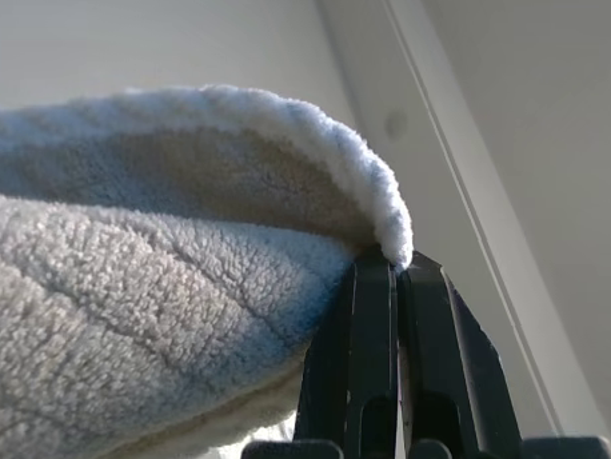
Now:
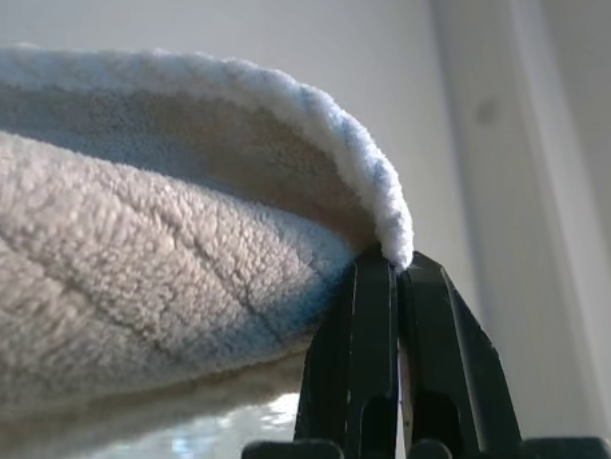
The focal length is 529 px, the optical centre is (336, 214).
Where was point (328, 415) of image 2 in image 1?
on the gripper
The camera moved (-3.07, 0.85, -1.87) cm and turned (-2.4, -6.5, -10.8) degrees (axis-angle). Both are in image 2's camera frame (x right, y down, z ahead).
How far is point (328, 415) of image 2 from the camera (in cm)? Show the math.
Match in image 1: it moves with the camera, so can't triangulate
Depth by eye ~ 7.6 cm
